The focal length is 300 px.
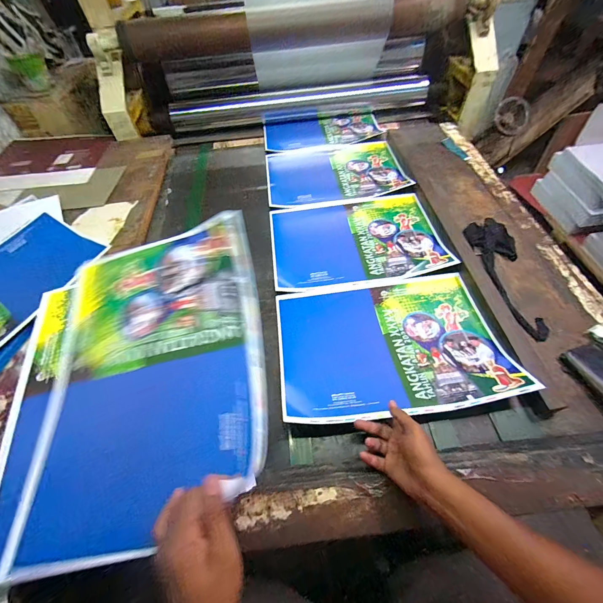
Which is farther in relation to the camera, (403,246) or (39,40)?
(39,40)

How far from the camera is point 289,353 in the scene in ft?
2.071

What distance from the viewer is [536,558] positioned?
0.345 m

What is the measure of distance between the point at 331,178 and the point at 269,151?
11.40 inches

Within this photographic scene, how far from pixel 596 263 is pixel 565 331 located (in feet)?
4.544

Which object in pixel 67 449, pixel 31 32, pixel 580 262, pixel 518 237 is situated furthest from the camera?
pixel 580 262

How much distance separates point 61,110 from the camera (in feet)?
3.729

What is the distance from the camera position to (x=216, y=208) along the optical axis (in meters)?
0.934

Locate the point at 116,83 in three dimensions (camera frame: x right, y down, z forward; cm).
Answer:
(-61.9, -73.0, 99.7)

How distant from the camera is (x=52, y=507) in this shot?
37.4cm

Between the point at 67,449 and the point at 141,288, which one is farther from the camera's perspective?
the point at 141,288

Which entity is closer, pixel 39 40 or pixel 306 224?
pixel 306 224

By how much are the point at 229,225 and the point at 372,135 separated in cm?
92.0

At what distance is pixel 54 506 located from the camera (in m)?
0.375

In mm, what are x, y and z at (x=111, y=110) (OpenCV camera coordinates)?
(-643, -646, 1007)

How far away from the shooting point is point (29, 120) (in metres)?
1.137

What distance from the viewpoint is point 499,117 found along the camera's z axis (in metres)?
1.084

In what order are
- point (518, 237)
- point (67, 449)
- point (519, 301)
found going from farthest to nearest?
1. point (518, 237)
2. point (519, 301)
3. point (67, 449)

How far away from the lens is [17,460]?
41.1cm

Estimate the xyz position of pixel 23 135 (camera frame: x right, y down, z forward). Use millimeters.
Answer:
(-1084, -647, 1161)

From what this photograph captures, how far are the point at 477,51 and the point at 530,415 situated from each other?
47.43 inches

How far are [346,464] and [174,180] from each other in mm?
1038

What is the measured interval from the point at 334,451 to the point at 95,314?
470 mm
